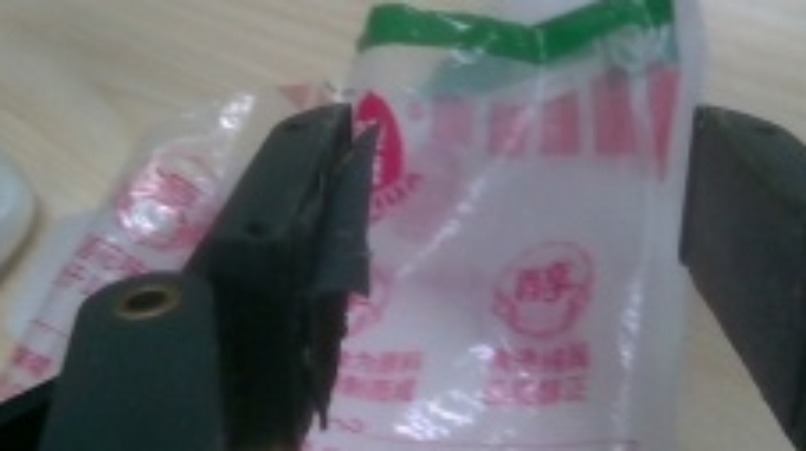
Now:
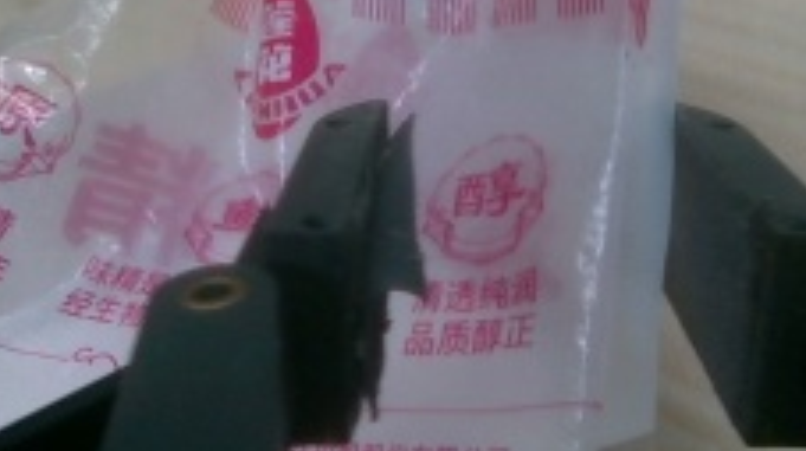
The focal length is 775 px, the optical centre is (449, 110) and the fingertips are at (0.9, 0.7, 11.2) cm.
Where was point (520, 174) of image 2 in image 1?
[570, 272]
